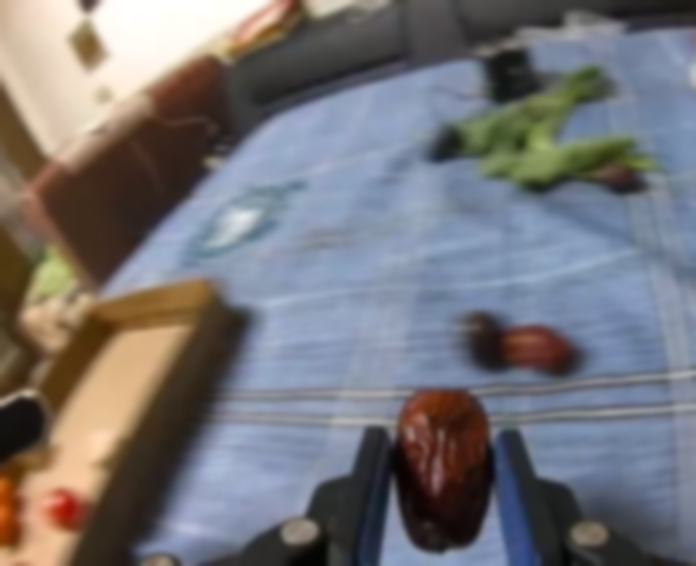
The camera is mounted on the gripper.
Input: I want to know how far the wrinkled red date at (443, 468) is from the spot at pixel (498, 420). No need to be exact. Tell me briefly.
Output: roughly 4 in
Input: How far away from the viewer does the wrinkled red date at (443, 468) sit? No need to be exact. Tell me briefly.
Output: That's 4 in.
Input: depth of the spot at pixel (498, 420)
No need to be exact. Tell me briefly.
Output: Close to 7 in.
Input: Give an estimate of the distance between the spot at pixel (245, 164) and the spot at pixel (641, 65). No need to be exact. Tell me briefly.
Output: Looks like 20 in.
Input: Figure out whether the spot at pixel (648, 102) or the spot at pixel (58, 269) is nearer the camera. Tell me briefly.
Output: The spot at pixel (648, 102).
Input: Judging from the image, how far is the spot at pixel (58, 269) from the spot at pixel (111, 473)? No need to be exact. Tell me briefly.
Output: Roughly 98 in in a straight line.
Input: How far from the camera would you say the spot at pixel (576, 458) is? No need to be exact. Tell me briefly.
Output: Roughly 6 in from the viewpoint.
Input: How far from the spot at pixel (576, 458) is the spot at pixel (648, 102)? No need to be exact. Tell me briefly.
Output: Best guess: 13 in.
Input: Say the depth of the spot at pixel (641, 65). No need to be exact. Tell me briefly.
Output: 15 in.
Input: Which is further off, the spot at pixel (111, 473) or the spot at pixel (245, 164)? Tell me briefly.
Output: The spot at pixel (245, 164) is the more distant one.
